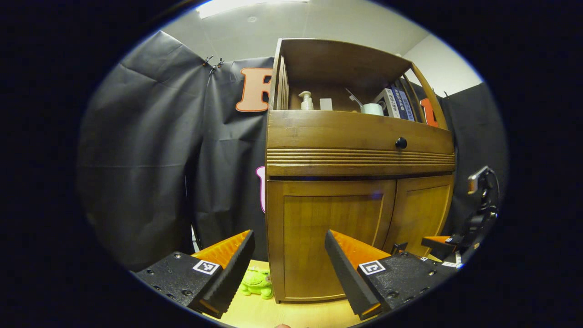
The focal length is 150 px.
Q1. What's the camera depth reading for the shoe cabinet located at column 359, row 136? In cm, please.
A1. 24.1cm.

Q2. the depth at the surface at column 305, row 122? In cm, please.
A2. 24.9cm.

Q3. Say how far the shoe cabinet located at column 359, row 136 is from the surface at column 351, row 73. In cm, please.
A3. 52.1cm.

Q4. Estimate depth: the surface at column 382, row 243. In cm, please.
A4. 24.5cm.

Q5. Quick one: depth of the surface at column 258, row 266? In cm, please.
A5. 43.5cm.

